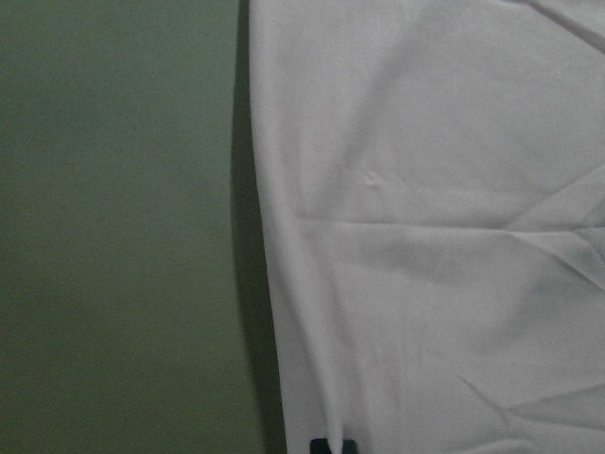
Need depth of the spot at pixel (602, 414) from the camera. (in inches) ~7.7 in
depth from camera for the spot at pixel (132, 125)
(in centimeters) ~17.1 cm
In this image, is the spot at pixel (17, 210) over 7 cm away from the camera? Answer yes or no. Yes
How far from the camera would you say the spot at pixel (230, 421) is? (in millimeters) ~163 mm
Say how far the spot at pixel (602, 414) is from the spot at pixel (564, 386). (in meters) ~0.024 m
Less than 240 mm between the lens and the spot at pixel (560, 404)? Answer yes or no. Yes
